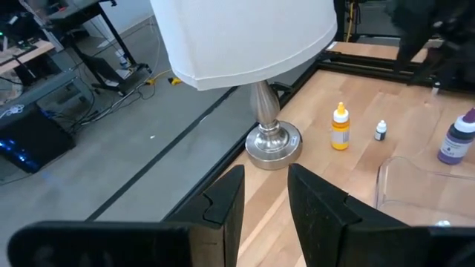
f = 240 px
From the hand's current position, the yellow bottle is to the right.
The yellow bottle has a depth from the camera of 18.3 inches.
